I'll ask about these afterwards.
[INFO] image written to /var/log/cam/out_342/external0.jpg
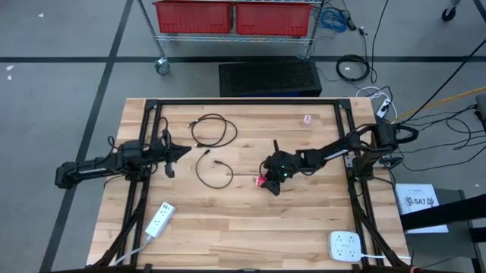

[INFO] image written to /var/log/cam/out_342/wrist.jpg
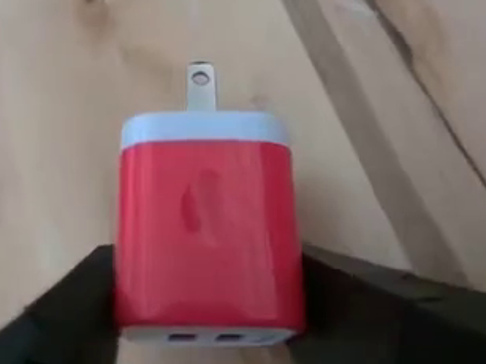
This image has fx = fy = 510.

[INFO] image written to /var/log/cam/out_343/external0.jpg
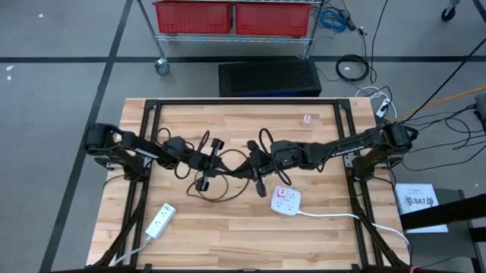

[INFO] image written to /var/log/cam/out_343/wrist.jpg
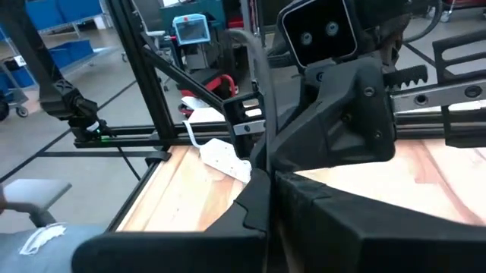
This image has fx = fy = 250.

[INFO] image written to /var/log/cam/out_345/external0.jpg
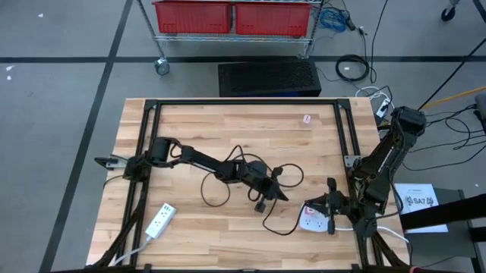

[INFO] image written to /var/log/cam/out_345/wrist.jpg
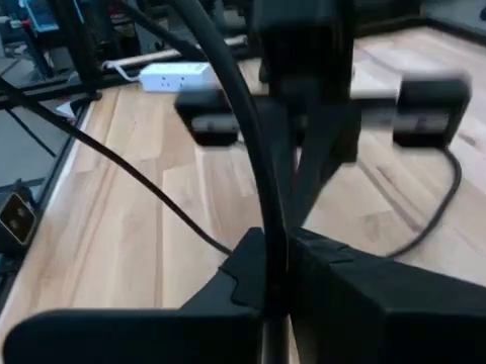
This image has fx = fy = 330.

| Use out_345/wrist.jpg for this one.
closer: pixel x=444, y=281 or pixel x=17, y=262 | Pixel x=444, y=281. |
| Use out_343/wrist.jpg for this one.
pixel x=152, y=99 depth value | 0.54 m. |
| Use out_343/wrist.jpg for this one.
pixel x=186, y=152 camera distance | 0.55 m. |
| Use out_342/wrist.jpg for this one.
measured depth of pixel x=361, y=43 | 0.12 m. |
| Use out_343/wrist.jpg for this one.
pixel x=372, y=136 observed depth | 0.14 m. |
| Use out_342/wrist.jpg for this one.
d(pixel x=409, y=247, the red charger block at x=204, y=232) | 0.05 m. |
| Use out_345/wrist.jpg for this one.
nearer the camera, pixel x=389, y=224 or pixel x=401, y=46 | Pixel x=389, y=224. |
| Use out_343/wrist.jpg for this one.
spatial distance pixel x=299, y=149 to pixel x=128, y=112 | 2.69 m. |
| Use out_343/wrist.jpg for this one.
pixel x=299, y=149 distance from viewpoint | 0.13 m. |
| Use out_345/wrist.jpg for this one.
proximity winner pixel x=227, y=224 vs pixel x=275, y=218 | Pixel x=275, y=218. |
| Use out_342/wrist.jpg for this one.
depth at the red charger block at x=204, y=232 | 0.08 m. |
